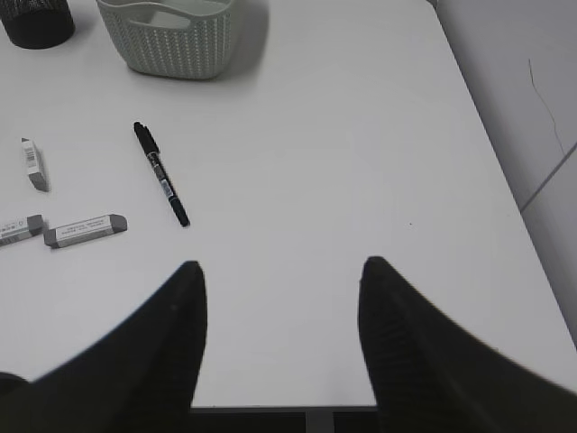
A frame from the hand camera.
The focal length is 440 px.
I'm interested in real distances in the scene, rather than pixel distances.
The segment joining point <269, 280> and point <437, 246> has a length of 0.157 m.
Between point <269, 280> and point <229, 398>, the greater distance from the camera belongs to point <269, 280>.
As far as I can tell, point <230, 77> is 0.529 m from the camera.
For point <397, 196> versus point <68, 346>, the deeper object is point <397, 196>.
